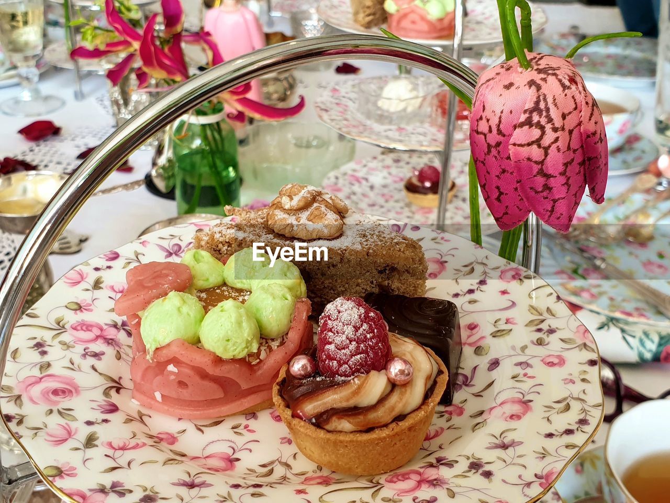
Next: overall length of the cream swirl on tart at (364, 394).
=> around 3.9 cm
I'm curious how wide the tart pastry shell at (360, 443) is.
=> Around 3.6 cm, I'd say.
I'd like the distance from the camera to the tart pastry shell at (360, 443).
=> The tart pastry shell at (360, 443) sits about 26.1 cm away.
